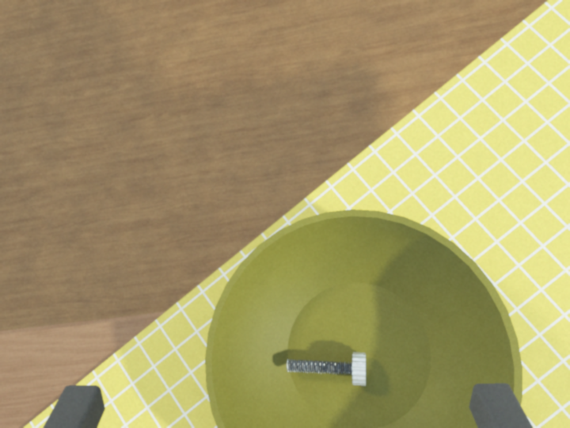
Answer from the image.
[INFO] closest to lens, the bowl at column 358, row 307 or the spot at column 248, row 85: bowl at column 358, row 307
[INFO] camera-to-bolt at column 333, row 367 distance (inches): 8.6
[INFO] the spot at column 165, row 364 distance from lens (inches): 9.8
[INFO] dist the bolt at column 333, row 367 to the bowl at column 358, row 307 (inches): 1.2
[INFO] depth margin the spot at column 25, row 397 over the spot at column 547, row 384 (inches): 1.7
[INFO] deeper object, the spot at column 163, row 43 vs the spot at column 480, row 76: spot at column 163, row 43
